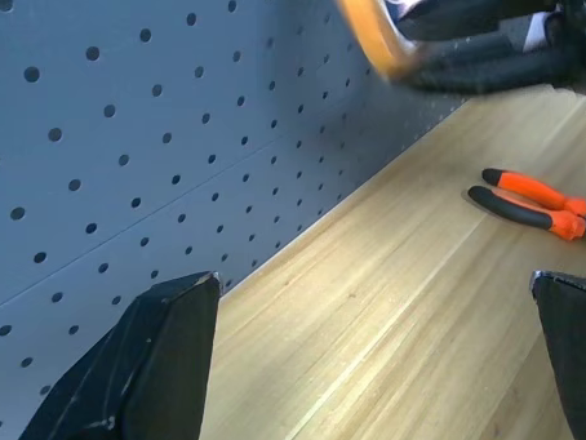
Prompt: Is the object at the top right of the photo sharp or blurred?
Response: Blurred

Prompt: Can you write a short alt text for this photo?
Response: A gripper's view of a wooden surface beside a perforated panel, with an orange and black hand tool lying at the right.

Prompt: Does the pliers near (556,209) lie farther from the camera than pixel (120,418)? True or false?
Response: True

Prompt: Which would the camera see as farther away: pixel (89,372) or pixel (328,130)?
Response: Pixel (328,130)

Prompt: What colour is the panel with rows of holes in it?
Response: The panel is blue-grey.

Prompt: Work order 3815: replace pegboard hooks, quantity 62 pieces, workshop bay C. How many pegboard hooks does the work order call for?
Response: The work order calls for 62 pegboard hooks.

